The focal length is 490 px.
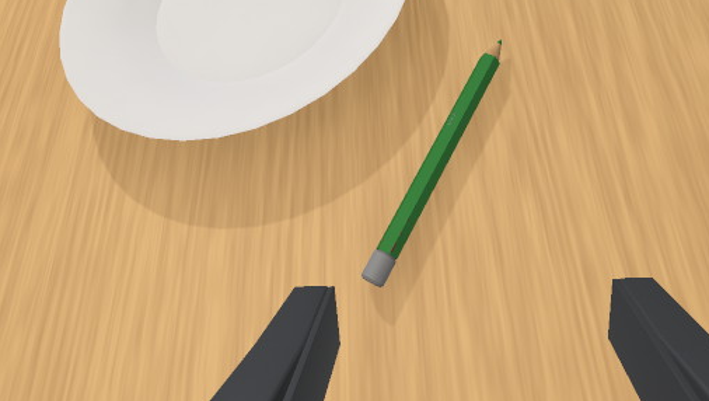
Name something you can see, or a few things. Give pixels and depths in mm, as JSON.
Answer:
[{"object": "pencil", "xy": [430, 170], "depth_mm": 191}]

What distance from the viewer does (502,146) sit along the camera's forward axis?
0.638 ft

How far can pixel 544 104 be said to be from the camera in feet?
0.640

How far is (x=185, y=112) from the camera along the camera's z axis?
8.97 inches

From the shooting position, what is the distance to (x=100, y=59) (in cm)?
25.3

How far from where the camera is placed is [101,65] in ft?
0.825

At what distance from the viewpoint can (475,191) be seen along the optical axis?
191 mm

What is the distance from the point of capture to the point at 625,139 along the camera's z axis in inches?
7.08

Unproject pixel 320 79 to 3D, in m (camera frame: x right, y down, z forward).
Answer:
(-0.014, -0.052, 0.211)

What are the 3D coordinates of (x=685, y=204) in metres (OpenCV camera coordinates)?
(0.122, 0.002, 0.166)

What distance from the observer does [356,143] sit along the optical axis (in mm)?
215
